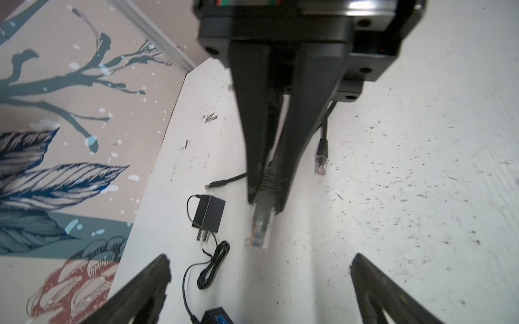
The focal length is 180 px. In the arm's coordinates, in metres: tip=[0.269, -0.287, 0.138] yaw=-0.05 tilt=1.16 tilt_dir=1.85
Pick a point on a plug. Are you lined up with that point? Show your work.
Plug: pixel (259, 227)
Where the gripper would land, going straight down: (331, 273)
Error right in the image ~ 0.006 m (as if seen from straight overhead; perspective puts the point's pixel left of the landing spot)
Error up in the image ~ 0.015 m
Image right, in the arm's axes = (cos(yaw), sin(yaw)) = (cos(-0.05), sin(-0.05)) = (0.999, -0.050)
Image up, in the arm's axes = (-sin(yaw), cos(yaw)) = (0.050, 0.999)
Move = error right * image right + error up * image up = 0.006 * (0.999, -0.050) + 0.015 * (0.050, 0.999) = (0.007, 0.015) m
New position = tip + move = (0.269, -0.287) + (0.007, 0.015) = (0.276, -0.272) m
Length of the move = sqrt(0.007**2 + 0.015**2) = 0.017 m
Lined up (within 0.02 m)? 0.017 < 0.02, so yes
